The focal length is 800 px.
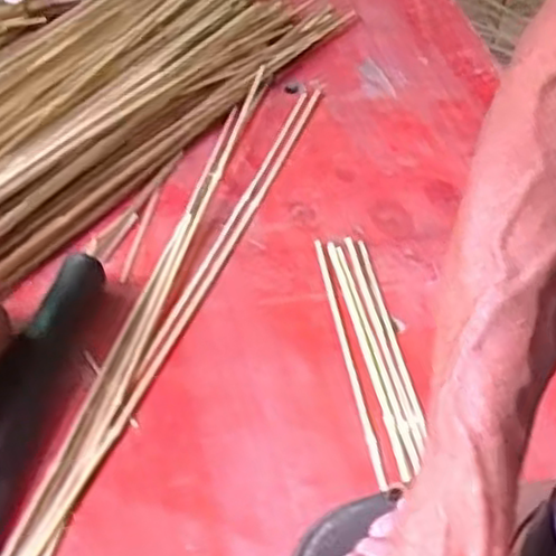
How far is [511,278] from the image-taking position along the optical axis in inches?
13.55

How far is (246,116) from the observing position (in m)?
0.769

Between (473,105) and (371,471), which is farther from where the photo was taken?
(473,105)

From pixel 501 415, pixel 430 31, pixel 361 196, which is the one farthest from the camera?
pixel 430 31

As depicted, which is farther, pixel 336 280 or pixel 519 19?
pixel 519 19

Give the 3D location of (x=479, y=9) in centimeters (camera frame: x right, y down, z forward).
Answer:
(48.6, -64.8, 195.1)

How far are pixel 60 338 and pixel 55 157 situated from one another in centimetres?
17.1

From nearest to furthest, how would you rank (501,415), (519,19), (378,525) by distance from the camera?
(501,415), (378,525), (519,19)

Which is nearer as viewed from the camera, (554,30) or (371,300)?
(554,30)

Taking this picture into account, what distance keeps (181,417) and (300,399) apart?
0.269 feet

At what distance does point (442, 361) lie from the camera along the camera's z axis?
35.7 cm

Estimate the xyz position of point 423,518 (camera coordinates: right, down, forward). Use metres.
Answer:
(0.061, 0.100, 0.329)

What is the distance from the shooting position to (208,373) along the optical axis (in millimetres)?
549

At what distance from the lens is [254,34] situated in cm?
84.2

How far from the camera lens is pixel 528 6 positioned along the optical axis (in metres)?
1.973

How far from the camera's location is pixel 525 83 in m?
0.360

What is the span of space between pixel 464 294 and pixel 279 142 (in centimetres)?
42.9

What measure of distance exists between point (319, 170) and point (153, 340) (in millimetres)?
250

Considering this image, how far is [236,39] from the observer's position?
821 mm

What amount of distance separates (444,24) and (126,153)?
0.463 m

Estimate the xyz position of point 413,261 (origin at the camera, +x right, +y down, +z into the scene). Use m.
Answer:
(0.109, -0.013, 0.641)

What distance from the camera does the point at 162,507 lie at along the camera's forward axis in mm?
468

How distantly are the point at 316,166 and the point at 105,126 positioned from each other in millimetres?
190
